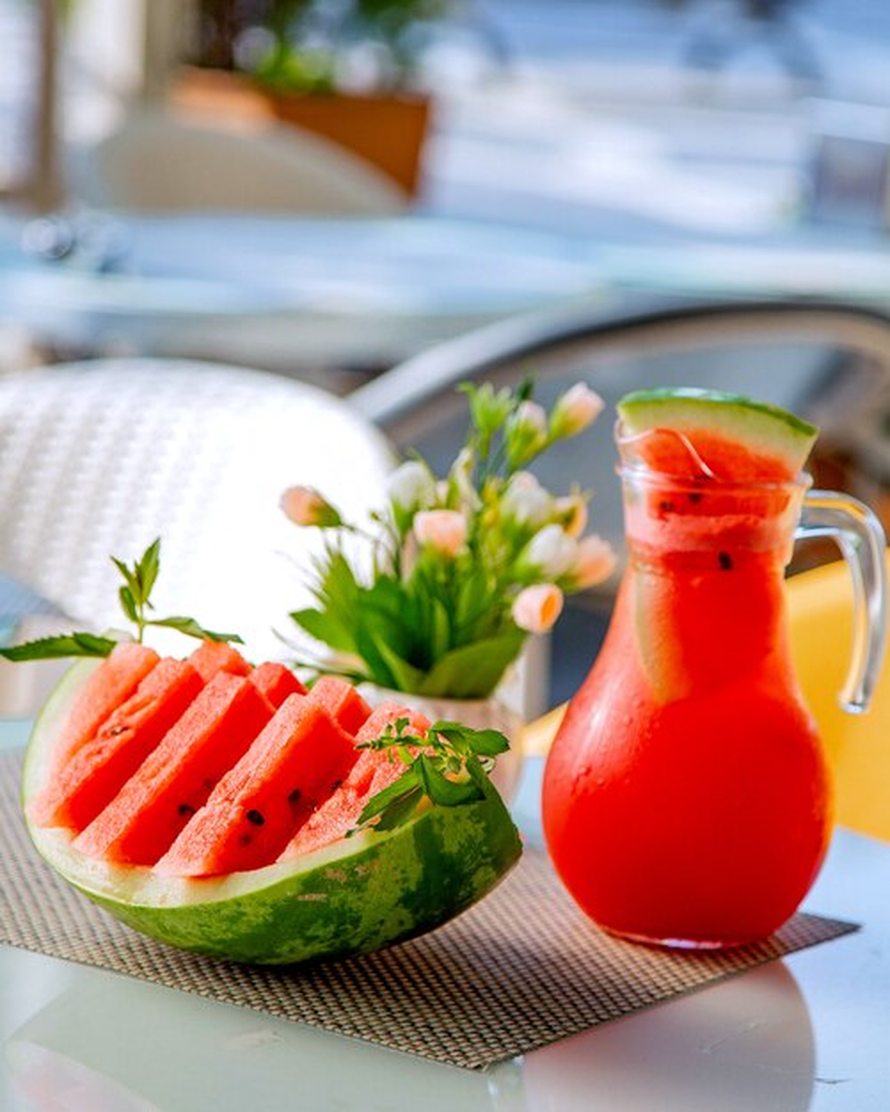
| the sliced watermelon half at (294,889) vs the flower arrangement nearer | the sliced watermelon half |
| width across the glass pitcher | 0.13 meters |
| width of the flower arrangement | 0.19 meters |
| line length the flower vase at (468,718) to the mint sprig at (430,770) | 0.30 meters |
